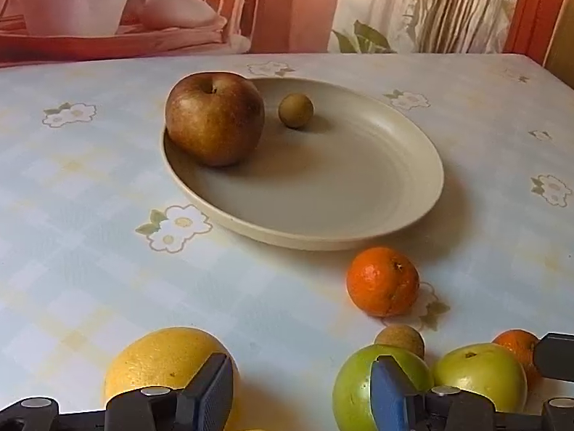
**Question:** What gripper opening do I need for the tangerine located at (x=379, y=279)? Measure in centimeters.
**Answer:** about 3.9 centimeters

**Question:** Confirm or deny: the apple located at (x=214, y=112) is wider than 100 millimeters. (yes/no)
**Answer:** no

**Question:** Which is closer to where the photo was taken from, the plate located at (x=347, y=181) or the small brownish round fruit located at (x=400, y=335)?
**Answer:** the small brownish round fruit

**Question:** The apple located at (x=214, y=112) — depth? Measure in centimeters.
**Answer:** about 33.2 centimeters

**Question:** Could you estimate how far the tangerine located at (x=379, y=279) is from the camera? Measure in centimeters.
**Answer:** about 28.2 centimeters

